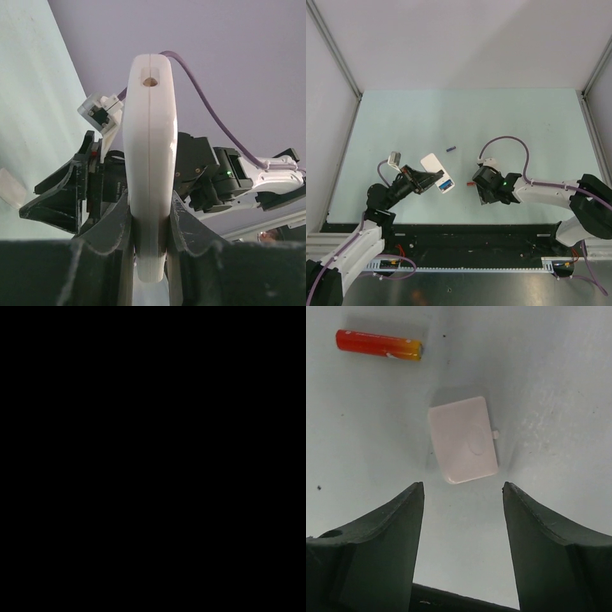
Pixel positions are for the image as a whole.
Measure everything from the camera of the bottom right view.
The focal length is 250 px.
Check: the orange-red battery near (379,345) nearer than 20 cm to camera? Yes
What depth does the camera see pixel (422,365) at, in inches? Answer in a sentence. In camera coordinates, pixel (422,365) has a depth of 5.5 in.
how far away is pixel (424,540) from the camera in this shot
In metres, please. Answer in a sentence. The depth of pixel (424,540) is 0.180 m.
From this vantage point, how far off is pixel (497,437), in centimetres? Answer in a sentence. Relative to the camera, pixel (497,437) sits at a depth of 15.0 cm.
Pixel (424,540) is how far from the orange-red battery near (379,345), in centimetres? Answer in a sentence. The direct distance between the orange-red battery near (379,345) and pixel (424,540) works out to 12.9 cm.
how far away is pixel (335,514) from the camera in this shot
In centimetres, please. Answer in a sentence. From the lens, pixel (335,514) is about 17.8 cm away.
